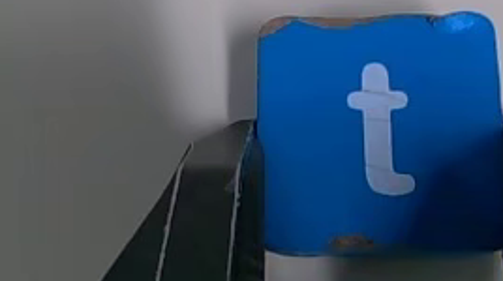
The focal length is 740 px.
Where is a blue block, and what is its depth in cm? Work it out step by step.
Pixel: (378, 130)
Edge pixels: (376, 20), (383, 252)
Size in pixels = √((383 - 376)² + (252 - 20)²) = 232 px
Physical size ≈ 3.0 cm
Depth = focal length × physical size / size in pixels = 740 × 3.0 / 232 = 9.6 cm
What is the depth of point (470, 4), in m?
0.112
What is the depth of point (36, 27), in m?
0.113
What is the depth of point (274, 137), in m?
0.096
